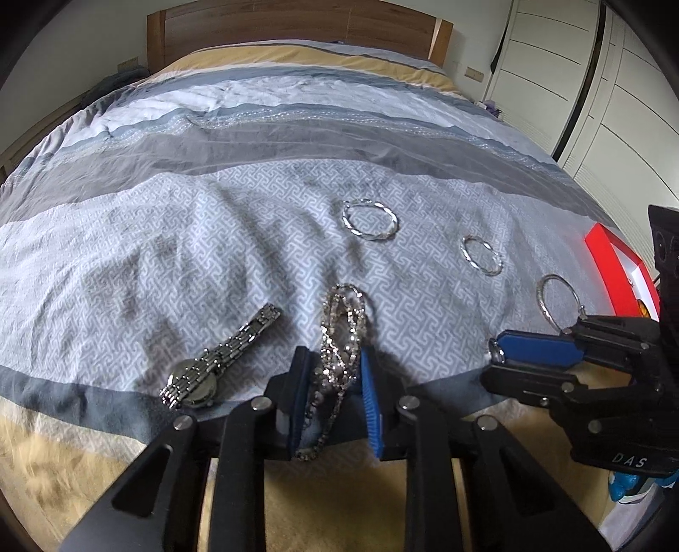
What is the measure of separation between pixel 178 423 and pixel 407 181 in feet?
0.76

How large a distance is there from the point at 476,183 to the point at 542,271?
0.12 meters

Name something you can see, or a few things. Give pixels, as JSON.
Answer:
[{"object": "beaded chain bracelet", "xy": [342, 331]}]

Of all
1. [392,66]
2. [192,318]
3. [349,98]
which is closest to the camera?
[192,318]

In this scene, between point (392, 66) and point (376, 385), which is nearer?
point (376, 385)

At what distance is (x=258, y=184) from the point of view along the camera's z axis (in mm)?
183

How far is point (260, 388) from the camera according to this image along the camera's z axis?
10.1cm

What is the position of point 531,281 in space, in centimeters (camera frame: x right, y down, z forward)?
(16.2, -0.4, 17.2)

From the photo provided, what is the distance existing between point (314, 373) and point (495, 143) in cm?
58.9

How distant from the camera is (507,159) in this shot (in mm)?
363

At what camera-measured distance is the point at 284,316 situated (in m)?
0.12

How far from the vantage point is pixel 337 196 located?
18.5 centimetres

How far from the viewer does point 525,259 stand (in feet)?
0.61

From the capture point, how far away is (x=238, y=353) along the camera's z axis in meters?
0.11

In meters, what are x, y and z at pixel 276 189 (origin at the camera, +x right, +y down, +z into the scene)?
(-0.044, -0.072, 0.181)

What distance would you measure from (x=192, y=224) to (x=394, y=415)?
0.507 ft

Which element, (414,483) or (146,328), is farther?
(146,328)

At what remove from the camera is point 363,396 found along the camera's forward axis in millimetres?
99
